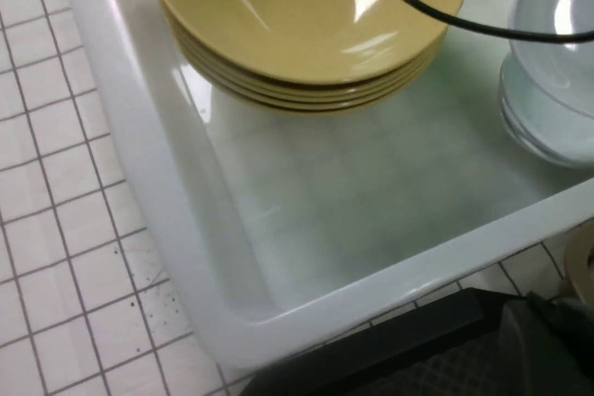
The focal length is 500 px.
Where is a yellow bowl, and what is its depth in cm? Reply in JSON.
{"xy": [303, 42], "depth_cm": 39.1}
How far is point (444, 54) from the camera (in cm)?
47.9
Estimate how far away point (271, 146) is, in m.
0.44
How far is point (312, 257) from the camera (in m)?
0.41
